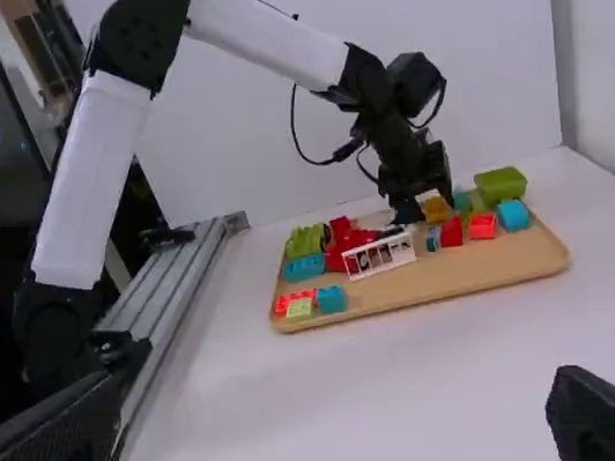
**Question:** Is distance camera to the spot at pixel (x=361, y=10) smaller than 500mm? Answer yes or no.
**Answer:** No

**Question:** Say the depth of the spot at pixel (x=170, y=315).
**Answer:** 639mm

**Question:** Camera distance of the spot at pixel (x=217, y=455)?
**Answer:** 432mm

